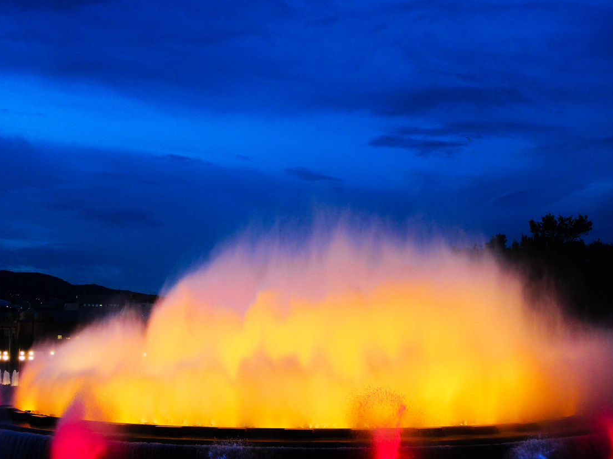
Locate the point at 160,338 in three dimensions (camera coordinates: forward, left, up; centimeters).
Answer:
(2772, 541, -405)

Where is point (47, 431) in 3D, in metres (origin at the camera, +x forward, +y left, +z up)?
(17.64, 6.11, -4.78)

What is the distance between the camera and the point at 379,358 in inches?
930

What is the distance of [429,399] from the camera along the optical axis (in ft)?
70.3

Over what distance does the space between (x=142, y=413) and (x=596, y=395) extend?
15912 millimetres

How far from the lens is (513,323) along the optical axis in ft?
93.9

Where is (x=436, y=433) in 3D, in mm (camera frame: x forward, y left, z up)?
(17063, -2948, -4659)

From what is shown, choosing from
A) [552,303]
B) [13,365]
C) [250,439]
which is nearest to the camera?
[250,439]

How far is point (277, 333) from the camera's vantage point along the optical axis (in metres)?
25.6

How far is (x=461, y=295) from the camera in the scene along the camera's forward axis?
27.8 meters

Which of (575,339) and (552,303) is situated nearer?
(575,339)

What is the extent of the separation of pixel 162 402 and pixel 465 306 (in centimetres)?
1177

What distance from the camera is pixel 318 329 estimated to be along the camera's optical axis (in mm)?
25178

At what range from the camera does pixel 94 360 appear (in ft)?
96.2

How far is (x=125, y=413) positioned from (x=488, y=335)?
12835mm

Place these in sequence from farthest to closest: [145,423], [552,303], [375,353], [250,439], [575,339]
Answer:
[552,303], [575,339], [375,353], [145,423], [250,439]

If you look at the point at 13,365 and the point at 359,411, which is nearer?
the point at 359,411

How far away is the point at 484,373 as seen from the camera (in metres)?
23.2

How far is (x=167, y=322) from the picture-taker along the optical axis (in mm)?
27760

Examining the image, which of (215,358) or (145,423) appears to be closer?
(145,423)

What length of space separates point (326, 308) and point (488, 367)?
18.6 feet

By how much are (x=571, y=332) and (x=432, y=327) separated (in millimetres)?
19646

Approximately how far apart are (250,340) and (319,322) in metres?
2.45
